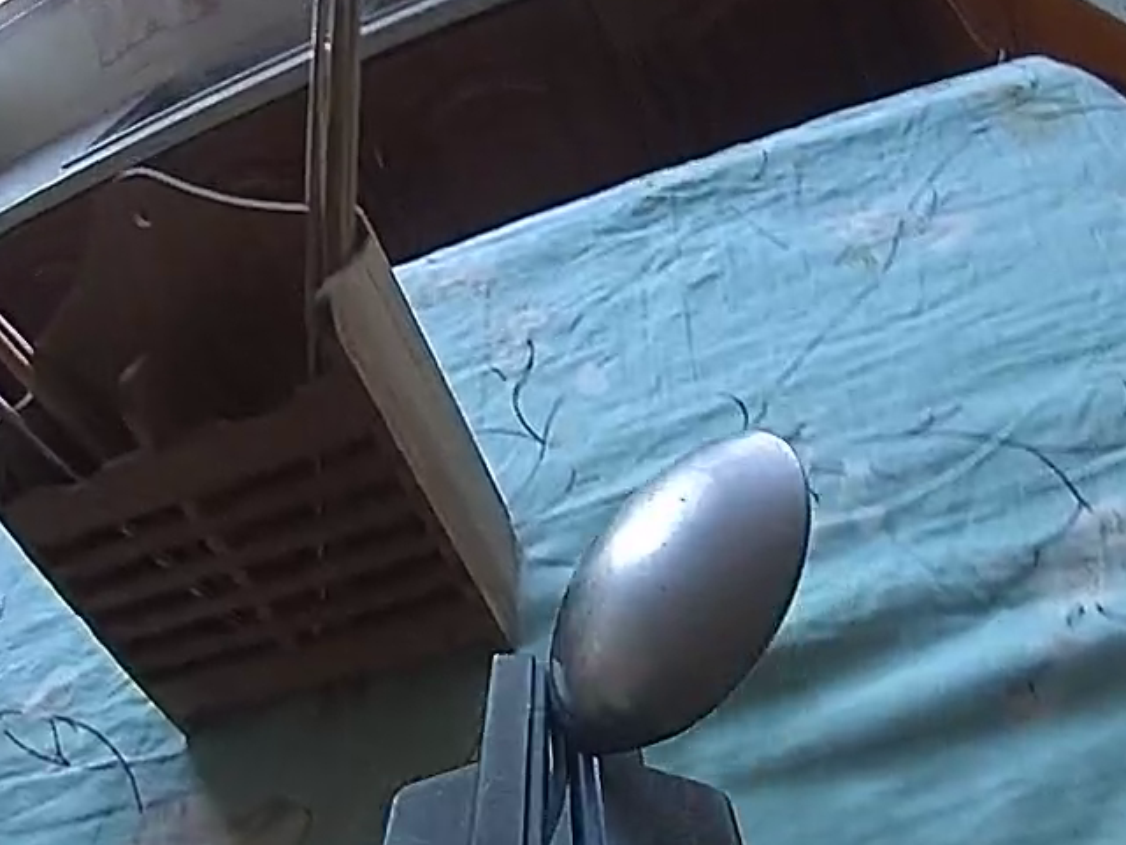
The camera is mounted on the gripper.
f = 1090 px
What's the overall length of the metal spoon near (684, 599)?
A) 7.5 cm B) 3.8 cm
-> B
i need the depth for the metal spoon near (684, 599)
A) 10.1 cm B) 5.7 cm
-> A
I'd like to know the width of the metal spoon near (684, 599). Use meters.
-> 0.020 m.
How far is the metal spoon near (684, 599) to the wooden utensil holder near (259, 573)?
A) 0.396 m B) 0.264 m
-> B
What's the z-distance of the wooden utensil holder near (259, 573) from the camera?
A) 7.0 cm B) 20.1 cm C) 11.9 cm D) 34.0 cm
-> D
